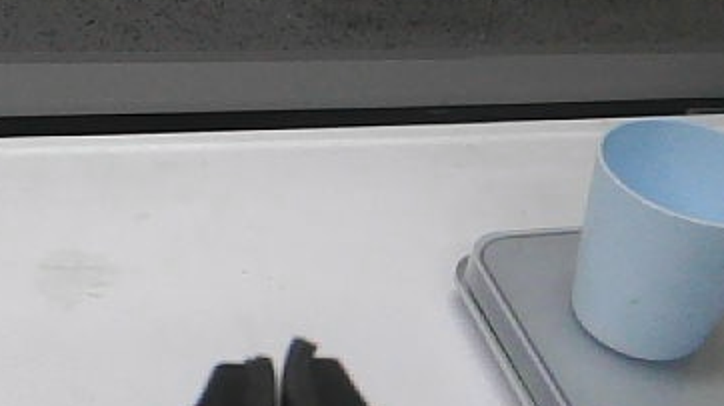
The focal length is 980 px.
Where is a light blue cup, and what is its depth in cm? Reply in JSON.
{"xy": [655, 287], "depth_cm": 38.8}
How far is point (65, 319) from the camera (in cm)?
46.5
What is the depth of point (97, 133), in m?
0.60
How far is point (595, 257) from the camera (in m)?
0.41
